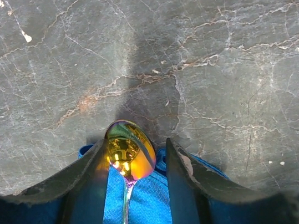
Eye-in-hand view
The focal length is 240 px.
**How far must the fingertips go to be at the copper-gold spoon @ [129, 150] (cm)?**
It's 0.6 centimetres.

